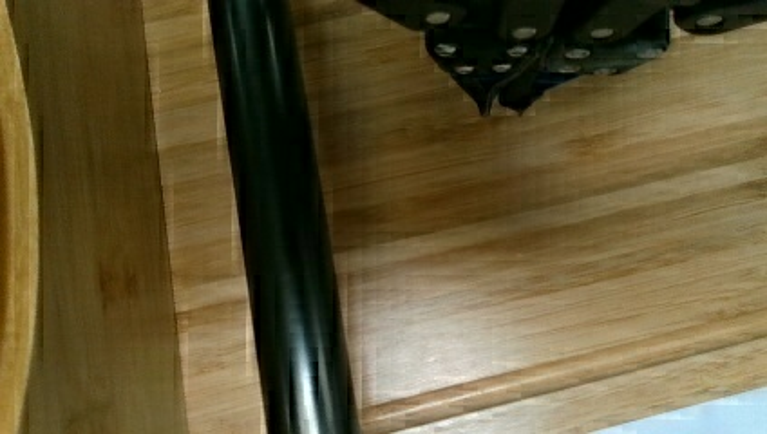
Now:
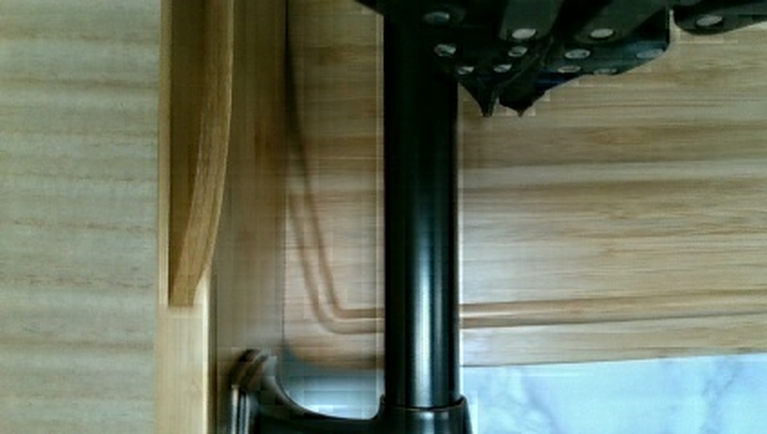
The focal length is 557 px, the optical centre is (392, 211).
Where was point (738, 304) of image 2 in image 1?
[560, 374]
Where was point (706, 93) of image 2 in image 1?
[475, 146]
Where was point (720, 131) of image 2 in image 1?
[498, 184]
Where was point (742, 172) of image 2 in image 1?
[531, 224]
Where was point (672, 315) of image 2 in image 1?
[487, 402]
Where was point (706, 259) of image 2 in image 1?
[512, 329]
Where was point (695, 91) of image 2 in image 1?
[463, 147]
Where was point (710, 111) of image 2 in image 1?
[482, 165]
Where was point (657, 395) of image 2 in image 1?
out of view
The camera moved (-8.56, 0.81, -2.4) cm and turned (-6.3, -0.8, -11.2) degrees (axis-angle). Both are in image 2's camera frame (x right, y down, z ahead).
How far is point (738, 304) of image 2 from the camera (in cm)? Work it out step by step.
Match in image 1: (560, 374)
Lens distortion: small
With the camera's turn undone = (560, 374) rotated by (6.3, 0.8, 11.2) degrees = (535, 339)
Disparity in x = 535 − 738 = -203 px
Pixels from centre = 535 − 392 = 143 px
Depth = (focal length × move right − pixels from centre × move ahead) ÷ disparity = (557 × (-8.56) − 143 × (-2.4)) ÷ (-203) = (-4767.92 − (-343.2)) ÷ (-203) = -4424.72 ÷ (-203) = 21.8 cm
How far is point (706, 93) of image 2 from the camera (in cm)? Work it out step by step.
Match in image 1: (475, 146)
Lens distortion: small
With the camera's turn undone = (475, 146) rotated by (6.3, 0.8, 11.2) degrees = (502, 102)
Disparity in x = 502 − 706 = -204 px
Pixels from centre = 502 − 392 = 110 px
Depth = (focal length × move right − pixels from centre × move ahead) ÷ disparity = (557 × (-8.56) − 110 × (-2.4)) ÷ (-204) = (-4767.92 − (-264)) ÷ (-204) = -4503.92 ÷ (-204) = 22.1 cm
